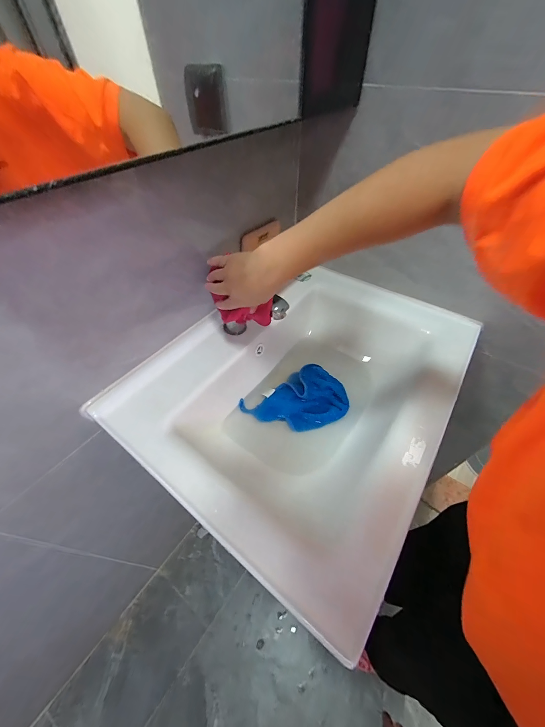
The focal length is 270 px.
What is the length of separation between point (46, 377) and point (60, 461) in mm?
153

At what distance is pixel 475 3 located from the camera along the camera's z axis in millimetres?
345

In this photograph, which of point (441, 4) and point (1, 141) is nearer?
point (441, 4)

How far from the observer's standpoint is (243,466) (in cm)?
46.4

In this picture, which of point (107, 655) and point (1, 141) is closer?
point (1, 141)

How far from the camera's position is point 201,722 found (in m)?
0.756

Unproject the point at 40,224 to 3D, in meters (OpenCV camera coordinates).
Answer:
(-0.249, -0.149, 0.292)

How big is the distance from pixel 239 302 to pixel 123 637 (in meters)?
1.136

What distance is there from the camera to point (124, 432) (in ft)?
1.345

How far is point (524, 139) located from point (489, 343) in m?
0.487

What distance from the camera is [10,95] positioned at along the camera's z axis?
1.276ft

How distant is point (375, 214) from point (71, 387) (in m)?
0.454

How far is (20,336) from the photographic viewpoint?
325 millimetres

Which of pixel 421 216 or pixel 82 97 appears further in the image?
pixel 82 97

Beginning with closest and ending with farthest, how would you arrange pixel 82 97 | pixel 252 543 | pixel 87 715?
pixel 252 543, pixel 82 97, pixel 87 715

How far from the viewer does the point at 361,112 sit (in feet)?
1.507

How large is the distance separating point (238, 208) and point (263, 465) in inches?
19.44

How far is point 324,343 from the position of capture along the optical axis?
0.646 metres

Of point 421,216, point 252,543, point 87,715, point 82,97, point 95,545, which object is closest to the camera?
point 421,216

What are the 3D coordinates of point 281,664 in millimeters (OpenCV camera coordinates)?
(27, 929, 841)

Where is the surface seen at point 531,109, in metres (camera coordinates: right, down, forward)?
(0.343, -0.336, 0.361)

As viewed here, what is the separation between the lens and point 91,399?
0.436 m

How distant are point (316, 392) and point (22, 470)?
50.0 cm
